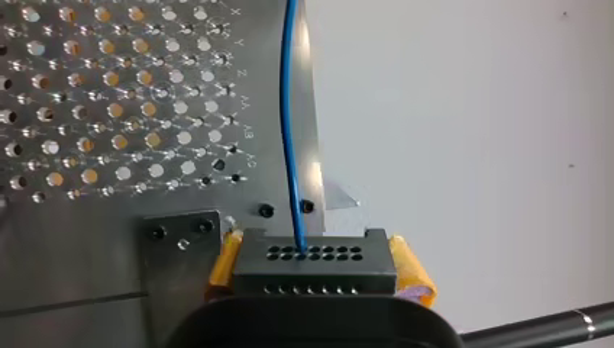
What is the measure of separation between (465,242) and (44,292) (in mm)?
326

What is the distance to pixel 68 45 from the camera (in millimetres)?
270

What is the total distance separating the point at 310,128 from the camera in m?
0.310

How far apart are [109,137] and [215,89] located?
0.074 metres

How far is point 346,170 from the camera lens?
35.1 cm

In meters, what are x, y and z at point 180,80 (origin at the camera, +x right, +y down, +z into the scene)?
(-0.085, -0.069, 0.287)

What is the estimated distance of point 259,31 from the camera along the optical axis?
298mm

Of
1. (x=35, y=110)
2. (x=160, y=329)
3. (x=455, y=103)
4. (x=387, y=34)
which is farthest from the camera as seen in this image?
(x=455, y=103)

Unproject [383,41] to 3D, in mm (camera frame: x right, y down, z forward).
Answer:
(59, -115, 348)

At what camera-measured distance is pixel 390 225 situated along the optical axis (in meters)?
0.368

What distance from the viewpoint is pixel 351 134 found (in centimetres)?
34.9

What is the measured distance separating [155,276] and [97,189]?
67 millimetres

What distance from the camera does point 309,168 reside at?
1.024 feet

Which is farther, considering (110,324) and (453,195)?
(453,195)

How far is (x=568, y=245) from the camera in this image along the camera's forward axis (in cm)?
40.9

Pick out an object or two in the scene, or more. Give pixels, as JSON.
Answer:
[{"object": "connector", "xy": [314, 261]}, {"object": "blue cable", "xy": [290, 145]}]

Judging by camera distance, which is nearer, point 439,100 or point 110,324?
point 110,324

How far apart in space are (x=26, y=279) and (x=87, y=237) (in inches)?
1.69
